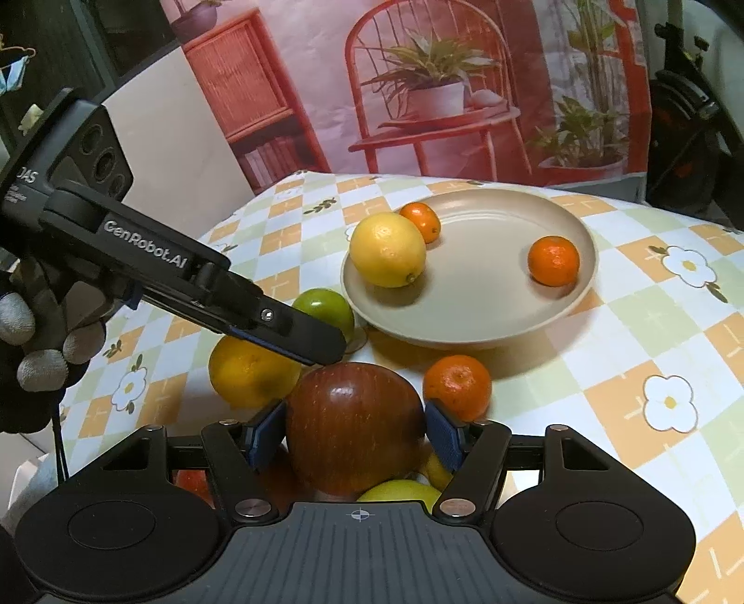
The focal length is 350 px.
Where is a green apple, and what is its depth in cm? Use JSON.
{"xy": [325, 306], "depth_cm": 22.2}
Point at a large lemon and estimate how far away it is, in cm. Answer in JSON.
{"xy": [387, 249], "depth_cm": 23.6}
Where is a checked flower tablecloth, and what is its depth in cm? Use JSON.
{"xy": [651, 348], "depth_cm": 15.5}
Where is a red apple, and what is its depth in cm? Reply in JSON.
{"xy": [353, 427], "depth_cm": 11.8}
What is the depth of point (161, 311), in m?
0.391
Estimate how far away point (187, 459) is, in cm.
8.3
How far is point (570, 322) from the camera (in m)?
0.194
